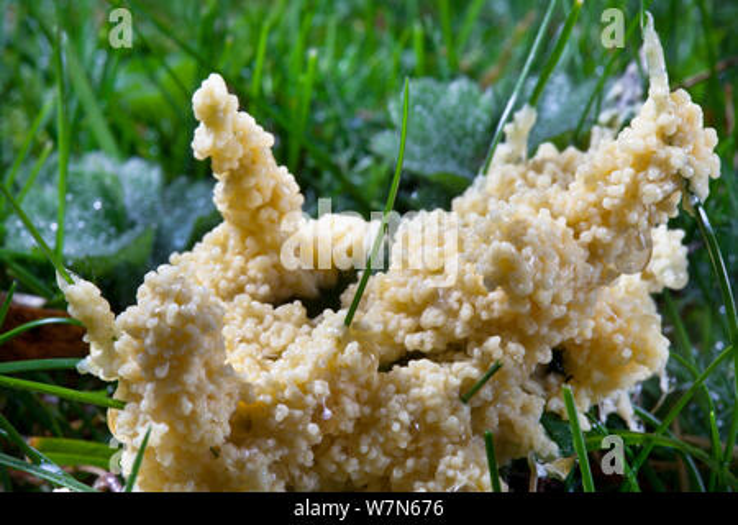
[request] The slime mould seen at (409, 319) — how wide is it in reality? [cm]
[reply] 6.4
[request] what depth is the slime mould seen at (409, 319) at
[cm]
[reply] 13.5
[request] what is distance of the green grass blade seen at (386, 209) to the camera
[cm]
[reply] 13.0
[request] Length of the straight line joining the slime mould seen at (409, 319) and the green grass blade seen at (386, 209)? [cm]
[reply] 1.3
